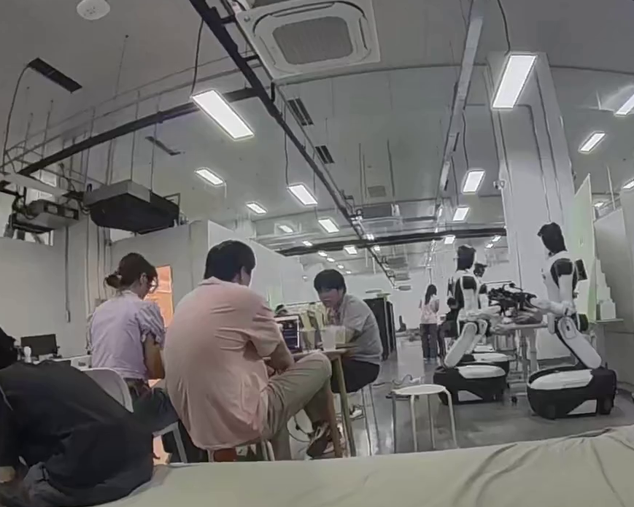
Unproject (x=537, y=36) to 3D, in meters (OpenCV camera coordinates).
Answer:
(2.837, -3.244, 4.884)

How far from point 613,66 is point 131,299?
7.039 m

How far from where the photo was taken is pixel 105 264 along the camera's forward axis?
6627mm

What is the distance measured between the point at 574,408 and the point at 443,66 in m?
4.941

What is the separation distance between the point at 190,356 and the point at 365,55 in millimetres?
2983

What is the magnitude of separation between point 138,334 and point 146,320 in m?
0.070

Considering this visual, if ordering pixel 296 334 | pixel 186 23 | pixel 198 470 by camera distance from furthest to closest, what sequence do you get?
pixel 186 23 > pixel 296 334 > pixel 198 470

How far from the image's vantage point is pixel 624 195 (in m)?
2.614

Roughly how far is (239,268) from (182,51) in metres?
4.423

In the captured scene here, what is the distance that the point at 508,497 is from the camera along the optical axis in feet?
2.144

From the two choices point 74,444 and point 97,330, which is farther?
point 97,330

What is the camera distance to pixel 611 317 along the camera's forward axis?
2884 millimetres

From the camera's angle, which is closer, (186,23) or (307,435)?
(307,435)

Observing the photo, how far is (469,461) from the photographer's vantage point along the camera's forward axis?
888mm

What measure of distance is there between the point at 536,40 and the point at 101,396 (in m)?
6.372

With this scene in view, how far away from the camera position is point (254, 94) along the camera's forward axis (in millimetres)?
4585

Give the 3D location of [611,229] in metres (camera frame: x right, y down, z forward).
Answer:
(2.461, -0.329, 2.956)

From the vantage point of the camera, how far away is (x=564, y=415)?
2483 mm

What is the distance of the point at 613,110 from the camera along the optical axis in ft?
17.580

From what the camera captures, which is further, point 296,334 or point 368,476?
point 296,334

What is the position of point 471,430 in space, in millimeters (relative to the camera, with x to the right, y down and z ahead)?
(1132, 1291, 2718)

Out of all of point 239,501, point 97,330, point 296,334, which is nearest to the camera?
point 239,501

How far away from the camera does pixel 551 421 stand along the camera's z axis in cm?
253.2
